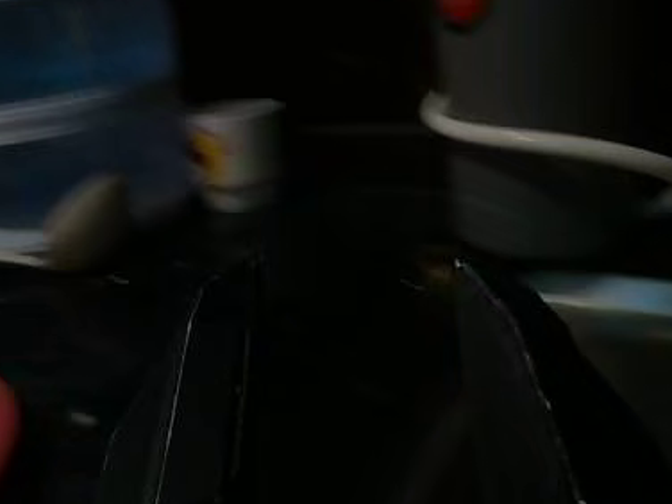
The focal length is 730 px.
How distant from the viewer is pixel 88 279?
1.599ft

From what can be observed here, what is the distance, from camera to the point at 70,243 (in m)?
0.474

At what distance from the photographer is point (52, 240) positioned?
0.473m

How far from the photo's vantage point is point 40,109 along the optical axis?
19.52 inches

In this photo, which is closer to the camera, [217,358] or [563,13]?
[217,358]

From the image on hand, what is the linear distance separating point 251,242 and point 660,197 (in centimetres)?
26.8

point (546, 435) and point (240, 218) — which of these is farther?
point (240, 218)

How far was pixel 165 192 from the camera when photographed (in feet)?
1.919

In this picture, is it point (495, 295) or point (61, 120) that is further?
point (61, 120)

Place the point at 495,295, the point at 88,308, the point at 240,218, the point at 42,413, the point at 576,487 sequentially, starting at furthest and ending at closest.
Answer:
the point at 240,218 → the point at 88,308 → the point at 42,413 → the point at 495,295 → the point at 576,487

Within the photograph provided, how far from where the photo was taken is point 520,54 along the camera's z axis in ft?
1.262

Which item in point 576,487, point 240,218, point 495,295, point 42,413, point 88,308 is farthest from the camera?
point 240,218

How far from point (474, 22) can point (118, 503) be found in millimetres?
370

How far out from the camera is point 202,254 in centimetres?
50.2

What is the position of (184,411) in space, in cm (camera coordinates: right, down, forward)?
(-1.5, 1.6, 7.3)

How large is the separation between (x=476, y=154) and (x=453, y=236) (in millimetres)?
68

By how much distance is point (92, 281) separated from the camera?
48.3 centimetres

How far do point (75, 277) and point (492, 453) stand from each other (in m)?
0.453

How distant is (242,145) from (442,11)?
0.718ft

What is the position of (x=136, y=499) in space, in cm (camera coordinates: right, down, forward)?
(-1.8, 2.2, 6.7)

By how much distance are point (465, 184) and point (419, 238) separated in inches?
2.14

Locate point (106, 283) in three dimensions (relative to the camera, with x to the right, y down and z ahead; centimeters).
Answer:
(-15.4, 2.0, 47.6)

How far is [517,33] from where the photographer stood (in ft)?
1.251
